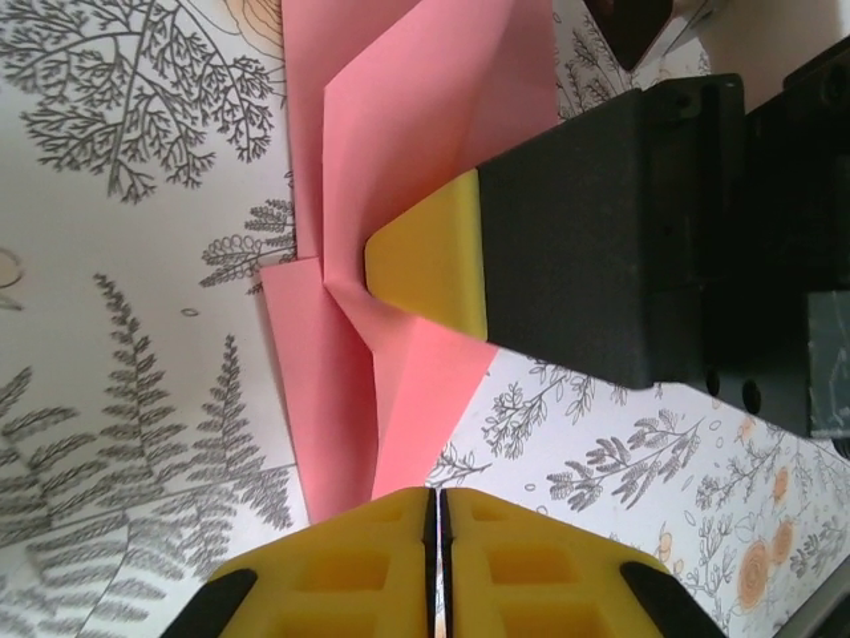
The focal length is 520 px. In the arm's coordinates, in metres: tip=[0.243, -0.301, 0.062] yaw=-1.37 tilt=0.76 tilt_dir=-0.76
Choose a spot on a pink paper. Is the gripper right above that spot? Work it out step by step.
Pink paper: at (434, 85)
Going straight down, the gripper lands at: (323, 449)
Error right in the image ≈ 0.034 m
Error up in the image ≈ 0.097 m
Image right, in the arm's axes = (cos(yaw), sin(yaw)) = (cos(-1.37), sin(-1.37)) = (0.199, -0.980)
Image up, in the arm's axes = (-sin(yaw), cos(yaw)) = (0.980, 0.199)
Move = error right × image right + error up × image up = 0.034 × (0.199, -0.980) + 0.097 × (0.980, 0.199) = (0.102, -0.014) m
New position = tip + move = (0.243, -0.301) + (0.102, -0.014) = (0.345, -0.315) m
Distance to move = √(0.102² + (-0.014)²) = 0.103 m
Lined up (within 0.02 m)? 0.103 ≥ 0.02, so no
